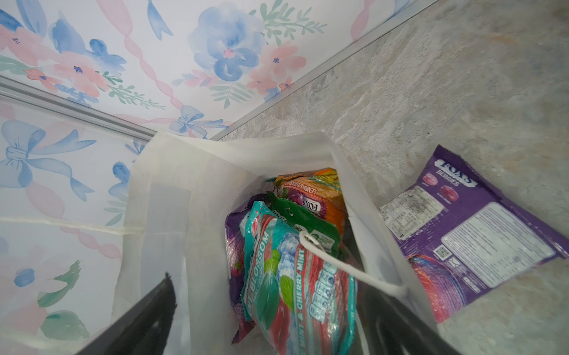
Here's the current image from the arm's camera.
Query: Would moving right or moving left take the gripper away from the purple packet seen at (480,234)?
Result: left
Query: As seen in the picture, which way should the gripper move horizontally to make room between itself and the teal packet seen at (289,277)?
Result: left
